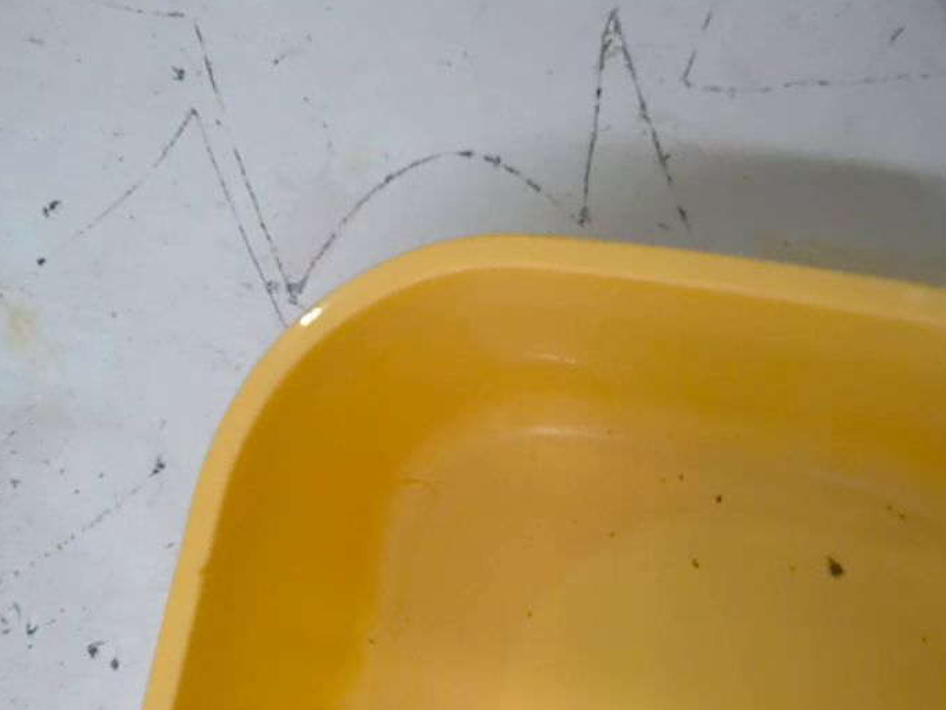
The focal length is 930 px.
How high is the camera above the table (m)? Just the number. 0.206
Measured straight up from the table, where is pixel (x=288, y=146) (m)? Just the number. 0.000
